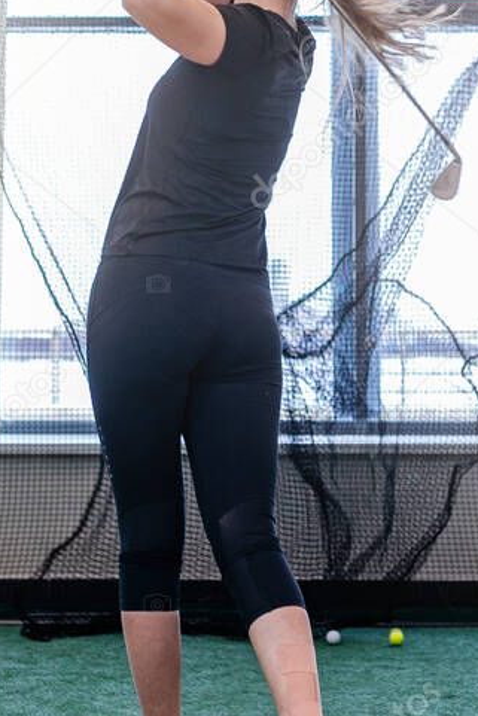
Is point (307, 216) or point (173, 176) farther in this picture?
point (307, 216)

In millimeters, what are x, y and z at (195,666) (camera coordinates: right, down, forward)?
(-103, 736, 3058)

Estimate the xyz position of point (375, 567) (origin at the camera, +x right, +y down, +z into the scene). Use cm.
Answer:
(38, 57, 342)

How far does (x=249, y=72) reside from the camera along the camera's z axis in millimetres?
1669

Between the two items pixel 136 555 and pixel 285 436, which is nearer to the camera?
pixel 136 555

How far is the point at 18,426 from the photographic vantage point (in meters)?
3.81

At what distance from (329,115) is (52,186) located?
0.84 metres

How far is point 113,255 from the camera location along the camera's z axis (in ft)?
5.72

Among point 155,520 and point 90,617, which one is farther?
point 90,617

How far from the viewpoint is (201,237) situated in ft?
5.64

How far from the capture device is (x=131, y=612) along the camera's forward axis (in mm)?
1837

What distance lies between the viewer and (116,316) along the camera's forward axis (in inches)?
67.3

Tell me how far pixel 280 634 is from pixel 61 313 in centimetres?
177

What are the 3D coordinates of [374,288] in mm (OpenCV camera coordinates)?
(376, -195, 3376)

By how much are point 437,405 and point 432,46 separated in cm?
157

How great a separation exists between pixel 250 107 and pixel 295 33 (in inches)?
6.6

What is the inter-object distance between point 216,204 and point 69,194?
5.96 feet

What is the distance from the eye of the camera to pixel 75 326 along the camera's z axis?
10.9ft

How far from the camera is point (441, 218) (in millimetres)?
3653

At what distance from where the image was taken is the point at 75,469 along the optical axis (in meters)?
3.78

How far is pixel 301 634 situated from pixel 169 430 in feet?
1.08
